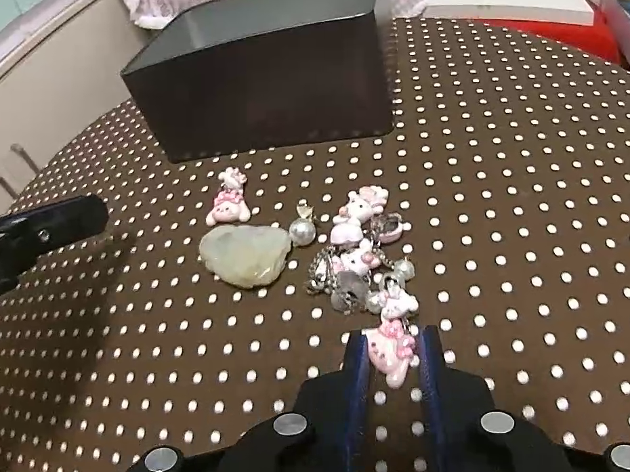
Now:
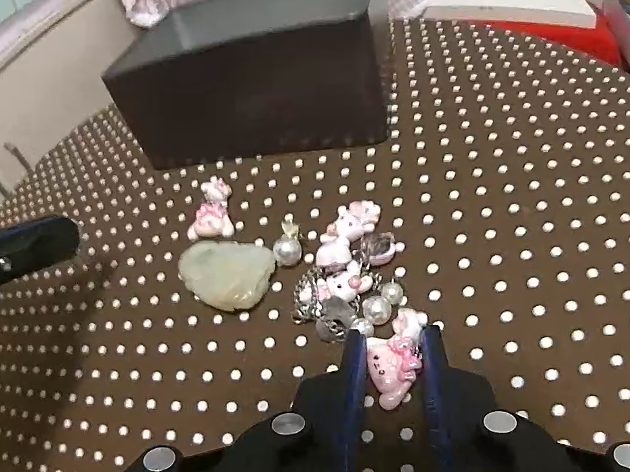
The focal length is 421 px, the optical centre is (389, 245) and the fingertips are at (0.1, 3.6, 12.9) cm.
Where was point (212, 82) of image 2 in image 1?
[225, 78]
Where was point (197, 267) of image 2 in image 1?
[216, 249]
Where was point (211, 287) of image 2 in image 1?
[230, 266]
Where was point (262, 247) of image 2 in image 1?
[278, 229]
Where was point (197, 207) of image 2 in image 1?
[214, 195]
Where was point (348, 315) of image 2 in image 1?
[361, 288]
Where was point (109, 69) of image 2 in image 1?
[127, 65]
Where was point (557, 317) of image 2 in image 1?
[560, 312]
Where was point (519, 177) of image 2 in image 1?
[517, 164]
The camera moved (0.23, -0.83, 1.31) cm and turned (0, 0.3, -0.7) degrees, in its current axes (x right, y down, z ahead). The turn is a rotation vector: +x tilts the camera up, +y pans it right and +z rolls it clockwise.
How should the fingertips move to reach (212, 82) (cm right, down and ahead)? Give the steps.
Match in image 1: (225, 78)
Lens distortion: too large to triangulate
Estimated depth ~ 17.3 cm
Right of the camera ~ -8.3 cm
Down from the camera ~ -7.6 cm
Offset = (right, down, depth) - fingertips = (-8.3, -7.6, 17.3) - (0.1, 3.6, 12.9) = (-8.4, -11.2, 4.4) cm
Between the fingers? no
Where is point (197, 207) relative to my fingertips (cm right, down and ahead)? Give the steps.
Match in image 1: (214, 195)
Lens distortion: too large to triangulate
Estimated depth ~ 19.3 cm
Right of the camera ~ -9.6 cm
Down from the camera ~ -1.9 cm
Offset = (right, down, depth) - fingertips = (-9.6, -1.9, 19.3) - (0.1, 3.6, 12.9) = (-9.7, -5.5, 6.4) cm
Between the fingers? no
